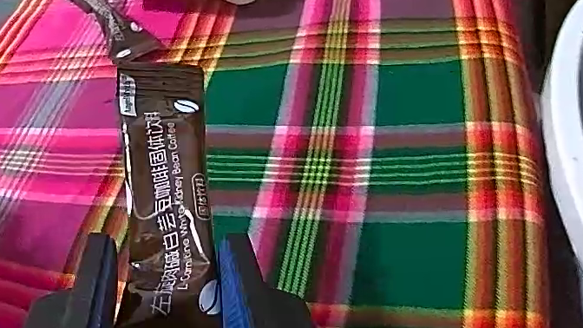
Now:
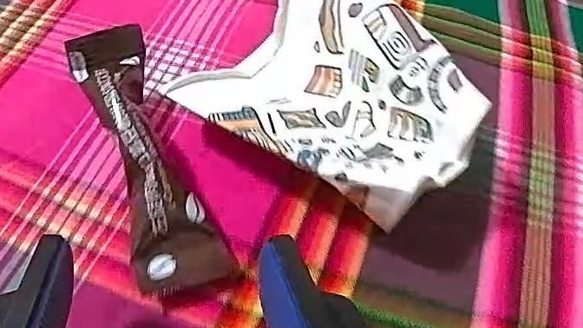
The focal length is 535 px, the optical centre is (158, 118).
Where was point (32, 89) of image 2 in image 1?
[50, 22]
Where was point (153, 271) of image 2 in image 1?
[120, 56]
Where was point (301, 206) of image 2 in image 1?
[196, 15]
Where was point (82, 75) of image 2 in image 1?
out of view
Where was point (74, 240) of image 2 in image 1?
[82, 67]
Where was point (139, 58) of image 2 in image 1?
out of view
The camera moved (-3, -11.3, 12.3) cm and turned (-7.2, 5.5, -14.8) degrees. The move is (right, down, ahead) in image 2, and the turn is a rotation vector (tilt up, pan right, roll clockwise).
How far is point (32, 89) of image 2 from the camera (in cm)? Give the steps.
Same point in image 1: (50, 22)
Lens distortion: small
Without the rotation = (50, 22) rotated by (7.2, -5.5, 14.8) degrees = (30, -85)
Disparity in y = -85 - 89 = -174 px
Pixels from centre = -85 - 118 = -203 px
Depth = (focal length * move down - pixels from centre * move ahead) / disparity = (535 * (-11.3) - (-203) * 12.3) / (-174) = (-6045.5 - (-2496.9)) / (-174) = -3548.6 / (-174) = 20.4 cm
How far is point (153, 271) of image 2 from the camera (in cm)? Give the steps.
Same point in image 1: (120, 56)
Lens distortion: small
Without the rotation = (120, 56) rotated by (7.2, -5.5, 14.8) degrees = (93, -29)
Disparity in y = -29 - 271 = -300 px
Pixels from centre = -29 - 118 = -147 px
Depth = (focal length * move down - pixels from centre * move ahead) / disparity = (535 * (-11.3) - (-147) * 12.3) / (-300) = (-6045.5 - (-1808.1)) / (-300) = -4237.4 / (-300) = 14.1 cm
